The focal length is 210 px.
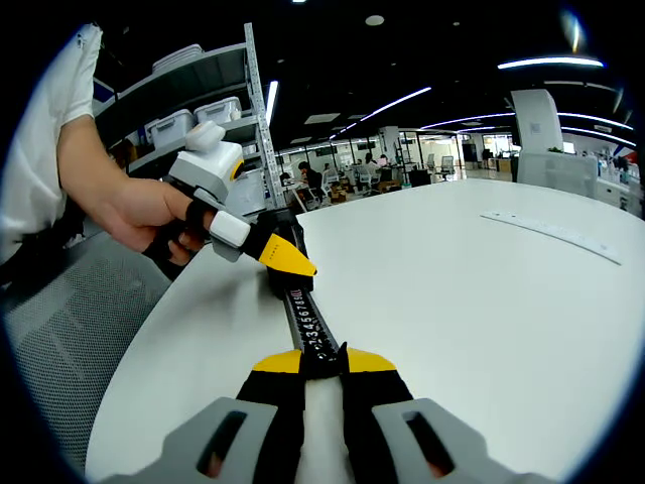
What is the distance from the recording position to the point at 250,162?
7.100 ft

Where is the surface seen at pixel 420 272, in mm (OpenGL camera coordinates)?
(95, -23, -200)

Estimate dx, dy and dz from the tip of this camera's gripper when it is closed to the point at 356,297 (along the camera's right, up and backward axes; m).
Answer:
(0.023, 0.018, -0.062)

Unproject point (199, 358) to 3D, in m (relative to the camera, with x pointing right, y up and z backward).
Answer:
(-0.107, -0.092, -0.140)

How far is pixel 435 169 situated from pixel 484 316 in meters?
5.74

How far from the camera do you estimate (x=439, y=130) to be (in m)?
4.82

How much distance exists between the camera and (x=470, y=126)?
4478mm

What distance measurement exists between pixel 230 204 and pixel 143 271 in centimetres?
97.4

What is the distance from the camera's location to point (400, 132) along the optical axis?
4.96 metres

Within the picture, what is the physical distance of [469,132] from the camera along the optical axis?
15.194 feet

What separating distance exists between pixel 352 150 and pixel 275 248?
5772 millimetres

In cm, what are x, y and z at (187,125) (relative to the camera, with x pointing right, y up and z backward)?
(-85.3, 76.5, -94.6)

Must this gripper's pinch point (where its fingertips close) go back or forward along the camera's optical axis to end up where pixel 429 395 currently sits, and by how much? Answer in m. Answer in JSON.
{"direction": "back", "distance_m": 0.042}

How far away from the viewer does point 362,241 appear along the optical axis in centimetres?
32.3

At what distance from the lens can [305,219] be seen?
0.57 metres

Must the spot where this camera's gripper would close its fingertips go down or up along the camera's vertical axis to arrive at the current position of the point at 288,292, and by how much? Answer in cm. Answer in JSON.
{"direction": "up", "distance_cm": 2.2}

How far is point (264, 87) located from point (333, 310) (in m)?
3.69

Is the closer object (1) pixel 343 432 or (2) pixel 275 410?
(2) pixel 275 410

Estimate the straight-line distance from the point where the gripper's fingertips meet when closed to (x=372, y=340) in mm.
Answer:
29

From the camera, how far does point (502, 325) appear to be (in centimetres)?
10.5

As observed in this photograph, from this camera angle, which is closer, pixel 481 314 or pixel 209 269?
pixel 481 314

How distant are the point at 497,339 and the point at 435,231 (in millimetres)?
224

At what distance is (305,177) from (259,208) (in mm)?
3397

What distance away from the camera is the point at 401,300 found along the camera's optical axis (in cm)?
16.8

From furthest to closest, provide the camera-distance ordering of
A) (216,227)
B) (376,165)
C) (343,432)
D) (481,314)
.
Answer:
(376,165)
(216,227)
(481,314)
(343,432)

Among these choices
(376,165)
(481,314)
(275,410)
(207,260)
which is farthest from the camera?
(376,165)

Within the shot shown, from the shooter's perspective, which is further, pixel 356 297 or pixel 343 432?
pixel 356 297
